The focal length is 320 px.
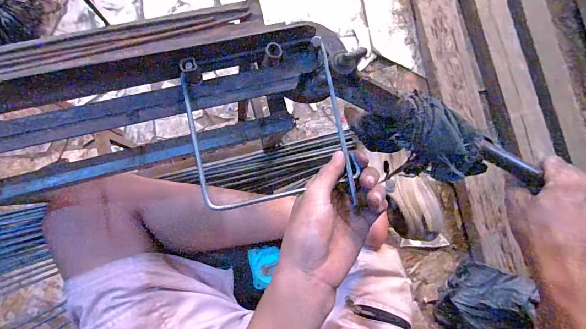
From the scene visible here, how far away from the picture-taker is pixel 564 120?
118.2 centimetres

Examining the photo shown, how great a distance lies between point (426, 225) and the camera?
0.541 meters

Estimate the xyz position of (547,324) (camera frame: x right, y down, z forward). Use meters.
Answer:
(0.241, 0.151, 0.331)

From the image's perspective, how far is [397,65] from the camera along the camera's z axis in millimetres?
1199

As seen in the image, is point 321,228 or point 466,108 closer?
point 321,228

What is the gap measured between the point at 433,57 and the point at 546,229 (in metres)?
0.968

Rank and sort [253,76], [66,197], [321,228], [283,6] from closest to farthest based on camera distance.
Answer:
1. [321,228]
2. [253,76]
3. [66,197]
4. [283,6]

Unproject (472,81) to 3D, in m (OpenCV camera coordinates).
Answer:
(0.633, -0.297, 1.172)

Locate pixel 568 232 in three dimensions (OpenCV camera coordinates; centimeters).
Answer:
(25.4, 6.2, 31.9)

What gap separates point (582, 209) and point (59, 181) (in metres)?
0.520

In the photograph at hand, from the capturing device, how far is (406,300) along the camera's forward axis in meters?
0.538

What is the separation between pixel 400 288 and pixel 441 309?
2.726ft

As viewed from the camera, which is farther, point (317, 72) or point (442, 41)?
point (442, 41)

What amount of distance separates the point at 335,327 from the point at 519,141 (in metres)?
1.091

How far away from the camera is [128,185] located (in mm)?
441

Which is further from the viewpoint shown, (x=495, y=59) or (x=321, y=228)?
(x=495, y=59)

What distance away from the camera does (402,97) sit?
0.342m

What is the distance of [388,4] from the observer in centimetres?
121.5

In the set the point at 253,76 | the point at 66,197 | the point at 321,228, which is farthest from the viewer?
the point at 66,197

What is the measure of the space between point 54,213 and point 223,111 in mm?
712

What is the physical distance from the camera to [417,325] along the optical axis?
46.84 inches

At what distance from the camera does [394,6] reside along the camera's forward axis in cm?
122.0

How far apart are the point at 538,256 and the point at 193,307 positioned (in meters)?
0.408
